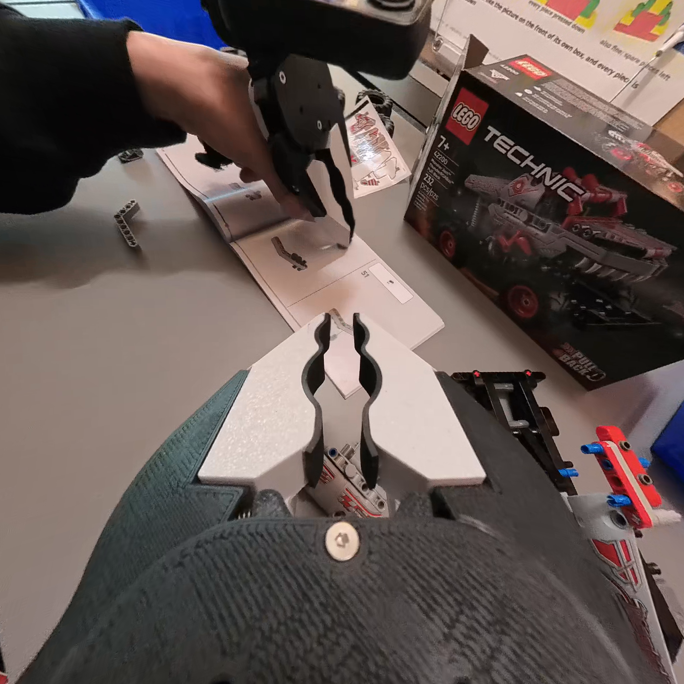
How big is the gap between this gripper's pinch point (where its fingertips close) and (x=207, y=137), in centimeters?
18.0

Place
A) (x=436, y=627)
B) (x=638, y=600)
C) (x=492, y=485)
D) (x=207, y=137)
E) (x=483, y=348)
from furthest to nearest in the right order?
(x=483, y=348) > (x=207, y=137) > (x=638, y=600) > (x=492, y=485) > (x=436, y=627)

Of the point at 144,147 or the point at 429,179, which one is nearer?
the point at 144,147

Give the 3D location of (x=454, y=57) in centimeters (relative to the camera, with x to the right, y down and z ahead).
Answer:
(12.5, -31.7, 31.9)

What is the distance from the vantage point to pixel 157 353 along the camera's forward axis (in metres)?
0.230

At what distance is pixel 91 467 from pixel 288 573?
21.7 cm

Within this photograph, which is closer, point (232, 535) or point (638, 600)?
point (232, 535)

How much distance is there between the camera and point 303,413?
0.079 metres

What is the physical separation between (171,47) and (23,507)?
299mm

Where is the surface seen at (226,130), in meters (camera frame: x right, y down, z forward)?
(-0.082, -0.150, 0.204)

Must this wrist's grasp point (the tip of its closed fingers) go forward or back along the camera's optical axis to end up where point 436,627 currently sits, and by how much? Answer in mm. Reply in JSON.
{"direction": "back", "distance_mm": 112}

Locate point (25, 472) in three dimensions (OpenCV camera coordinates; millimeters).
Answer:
(-202, 83, 184)

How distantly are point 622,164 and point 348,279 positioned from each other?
20.9 centimetres

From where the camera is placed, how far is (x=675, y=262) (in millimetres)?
181

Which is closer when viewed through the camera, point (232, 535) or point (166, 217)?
point (232, 535)

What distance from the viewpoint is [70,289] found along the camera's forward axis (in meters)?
0.245

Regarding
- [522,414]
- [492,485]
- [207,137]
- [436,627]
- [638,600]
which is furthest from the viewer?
[522,414]

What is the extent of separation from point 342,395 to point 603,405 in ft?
0.798

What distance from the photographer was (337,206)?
0.852 feet

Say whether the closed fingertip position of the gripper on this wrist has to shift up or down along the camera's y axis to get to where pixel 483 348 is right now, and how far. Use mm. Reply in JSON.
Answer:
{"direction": "down", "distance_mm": 21}

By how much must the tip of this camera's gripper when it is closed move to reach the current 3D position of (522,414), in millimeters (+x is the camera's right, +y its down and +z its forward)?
(148, 74, 83)

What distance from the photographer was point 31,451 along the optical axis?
0.620 ft

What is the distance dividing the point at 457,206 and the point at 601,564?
279mm

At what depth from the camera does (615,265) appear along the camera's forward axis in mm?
206

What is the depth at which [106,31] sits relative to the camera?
17.2cm

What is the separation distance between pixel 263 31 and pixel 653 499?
1.018ft

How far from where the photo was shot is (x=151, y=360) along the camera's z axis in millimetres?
227
